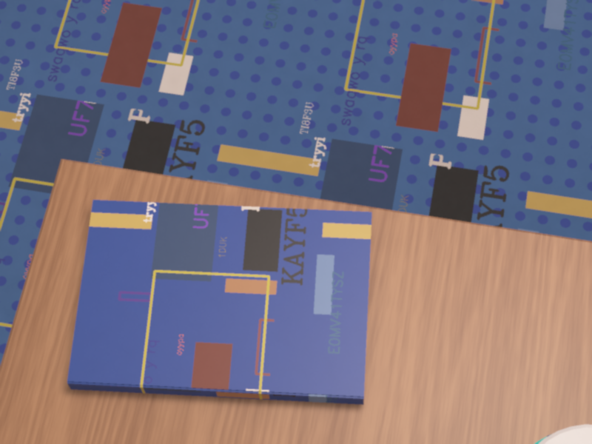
* **distance from the surface at (x=18, y=49) to the book at (x=223, y=302):** 0.95 m
* **the book at (x=223, y=302) depth value:** 0.76 m
* **greater camera distance (the surface at (x=49, y=386), the surface at (x=126, y=166)):** the surface at (x=126, y=166)
* **closest between the surface at (x=18, y=49) and the surface at (x=321, y=250):** the surface at (x=321, y=250)
